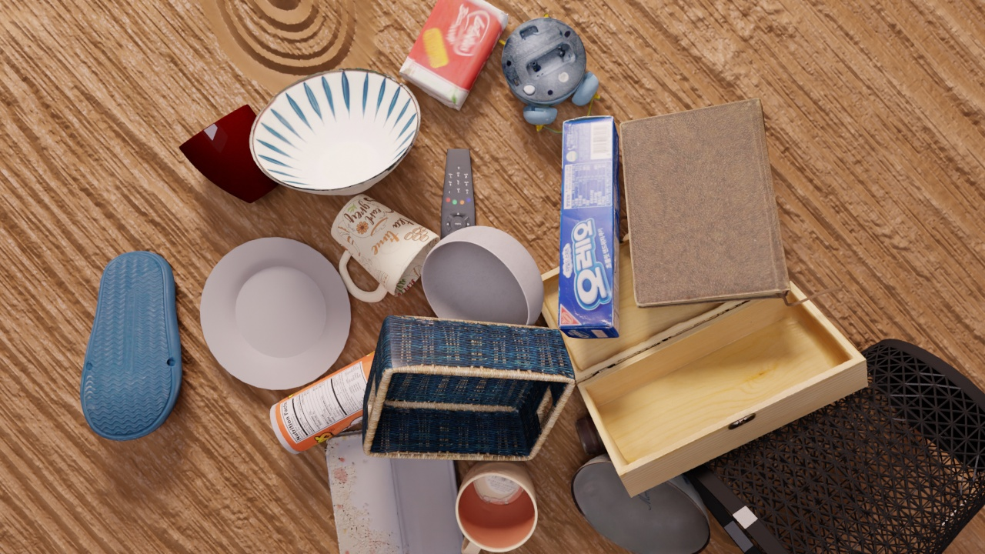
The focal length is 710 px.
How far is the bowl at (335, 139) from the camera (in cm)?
75.2
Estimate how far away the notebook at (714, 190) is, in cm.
71.1
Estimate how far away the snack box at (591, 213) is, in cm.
72.6
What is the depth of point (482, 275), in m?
0.722
